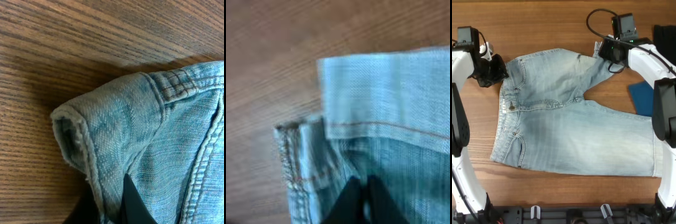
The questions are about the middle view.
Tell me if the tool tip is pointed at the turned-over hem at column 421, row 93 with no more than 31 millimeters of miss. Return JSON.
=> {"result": false}
